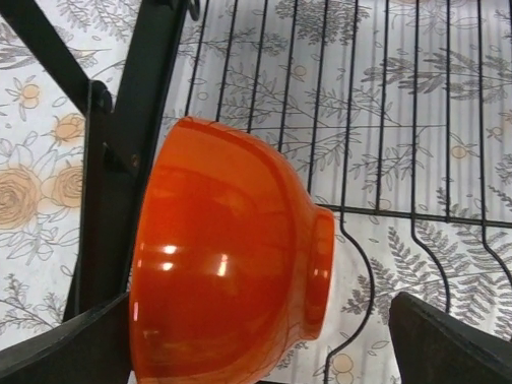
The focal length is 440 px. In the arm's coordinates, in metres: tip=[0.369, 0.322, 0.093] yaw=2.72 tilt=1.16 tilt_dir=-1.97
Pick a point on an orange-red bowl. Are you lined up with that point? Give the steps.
Orange-red bowl: pixel (227, 259)
Going straight down, the gripper lands at: (262, 302)
Error right in the image: about -0.009 m
Error up in the image: about 0.008 m
Image right, in the arm's axes = (cos(yaw), sin(yaw)) = (cos(2.72), sin(2.72)) = (-0.912, 0.409)
Image up, in the arm's axes = (-sin(yaw), cos(yaw)) = (-0.409, -0.912)
Move = error right * image right + error up * image up = -0.009 * (-0.912, 0.409) + 0.008 * (-0.409, -0.912) = (0.005, -0.011) m
Goal = tip + move = (0.369, 0.322) + (0.005, -0.011) = (0.374, 0.311) m
Distance to move = sqrt(0.005^2 + (-0.011)^2) = 0.012 m
Lined up (within 0.02 m)? 0.012 < 0.02, so yes
